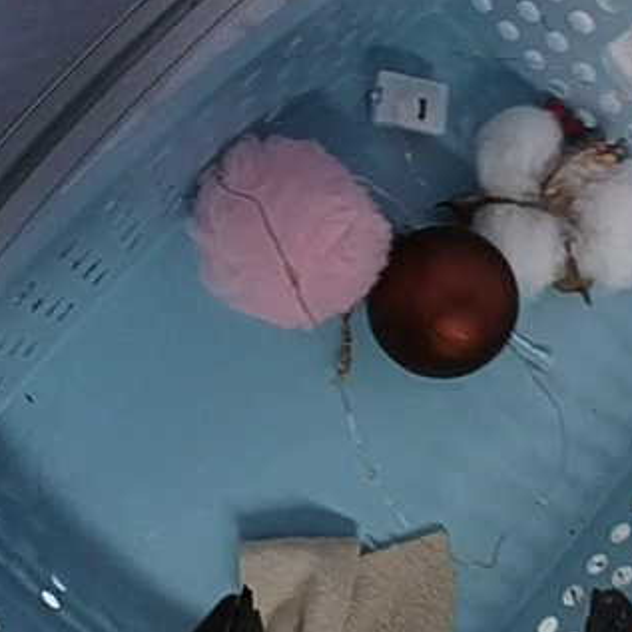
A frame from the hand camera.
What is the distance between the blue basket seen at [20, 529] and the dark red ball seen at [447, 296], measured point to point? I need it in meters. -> It's about 0.160 meters.
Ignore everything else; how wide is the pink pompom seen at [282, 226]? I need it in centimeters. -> It's about 5.6 centimeters across.
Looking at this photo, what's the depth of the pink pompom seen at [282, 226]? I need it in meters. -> Approximately 0.178 meters.
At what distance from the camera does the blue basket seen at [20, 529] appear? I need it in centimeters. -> Somewhere near 18.4 centimeters.
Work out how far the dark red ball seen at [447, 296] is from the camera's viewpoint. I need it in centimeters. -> 20.1 centimeters or so.
